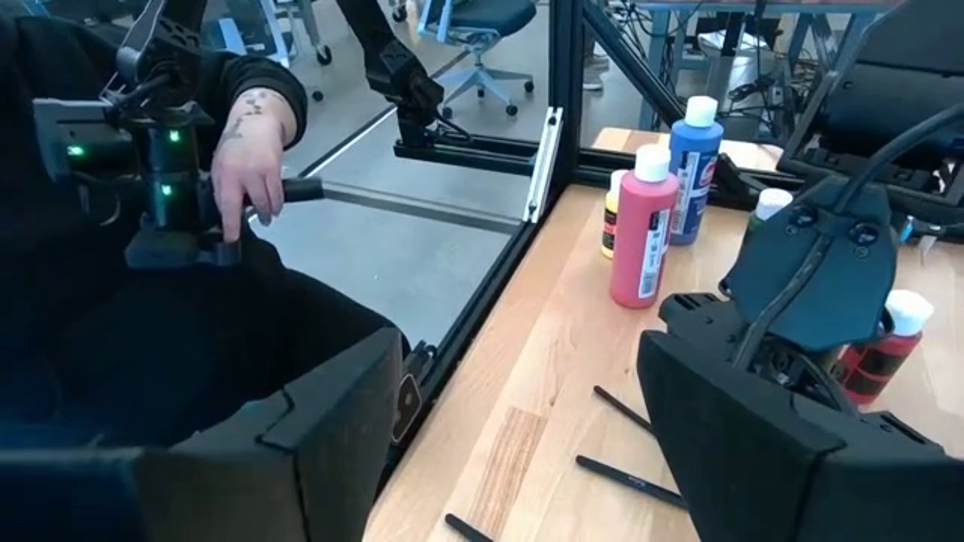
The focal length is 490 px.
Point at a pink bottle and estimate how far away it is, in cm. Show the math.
Position in the image: (648, 188)
Edge pixels: (618, 221), (666, 230)
Span in pixels = √((666 − 618)² + (230 − 221)²) = 49 px
True span ≈ 4.1 cm
Depth = focal length × true span ÷ span in pixels = 490 × 4.1 ÷ 49 = 41.0 cm
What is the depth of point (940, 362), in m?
0.42
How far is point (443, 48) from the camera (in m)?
3.83
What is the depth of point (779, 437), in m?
0.06
